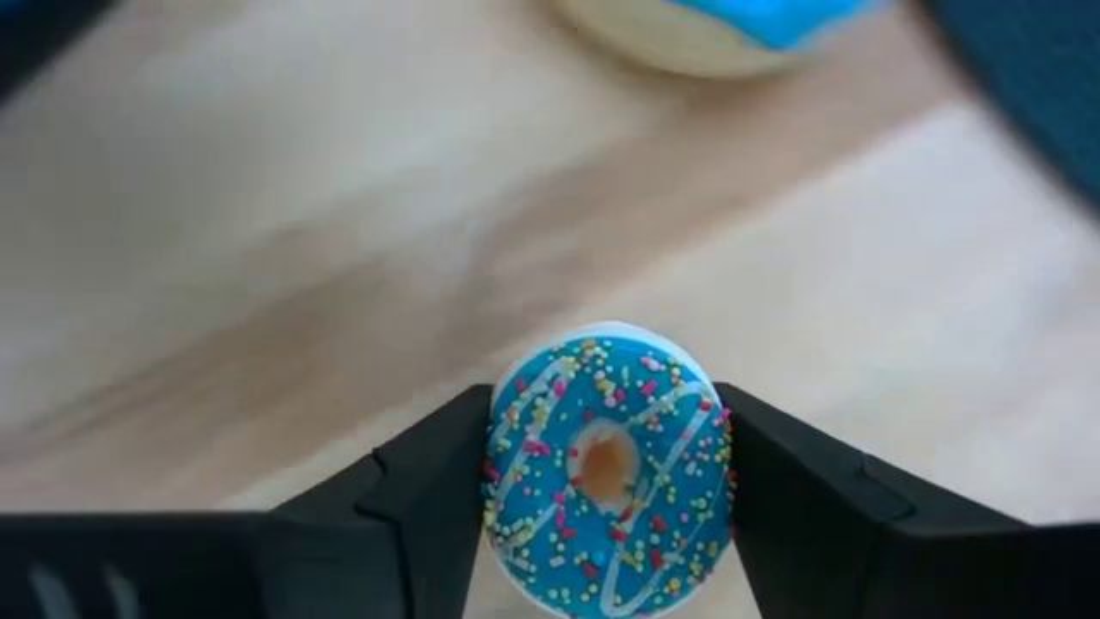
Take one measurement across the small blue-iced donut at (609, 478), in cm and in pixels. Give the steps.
Real span ≈ 4.0 cm
Edges: (483, 470), (729, 470)
Apparent span = 729 - 483 = 246 px
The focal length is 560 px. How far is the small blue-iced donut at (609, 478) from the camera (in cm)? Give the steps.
Distance from the camera = focal length × real span / apparent span = 560 × 4.0 / 246 = 9.1 cm
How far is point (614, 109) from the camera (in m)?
0.145
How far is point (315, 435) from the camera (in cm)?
12.6
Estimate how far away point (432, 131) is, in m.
0.139
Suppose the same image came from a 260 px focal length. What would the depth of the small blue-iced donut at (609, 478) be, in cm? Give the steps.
Distance from the camera = focal length × real span / apparent span = 260 × 4.0 / 246 = 4.2 cm
